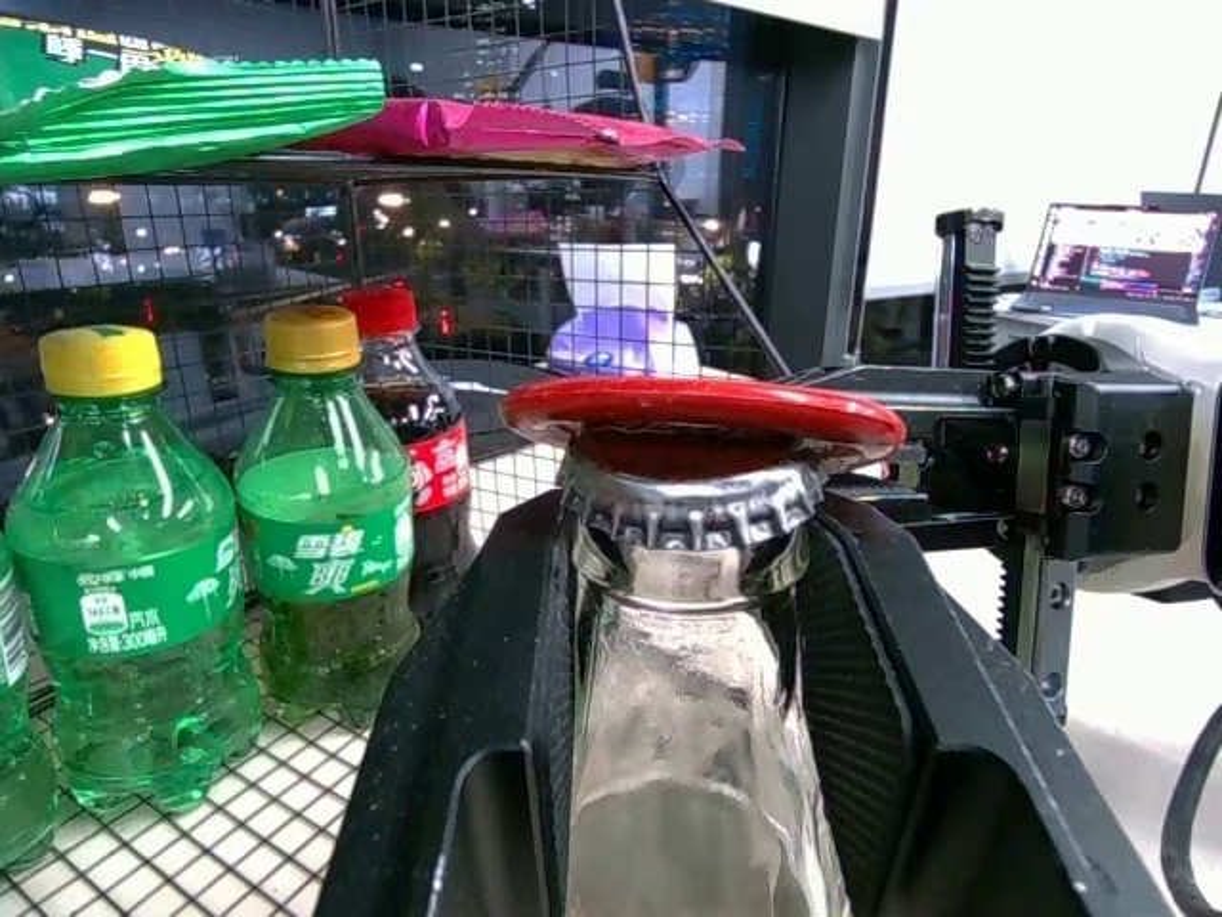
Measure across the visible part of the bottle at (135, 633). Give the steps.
Real size ≈ 16.3 cm
Edge pixels: (96, 325), (158, 805)
Size in the image = √((158 - 96)² + (805 - 325)²) = 484 px
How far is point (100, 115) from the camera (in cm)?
12.7
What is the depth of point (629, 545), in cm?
8.0
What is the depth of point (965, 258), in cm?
16.3
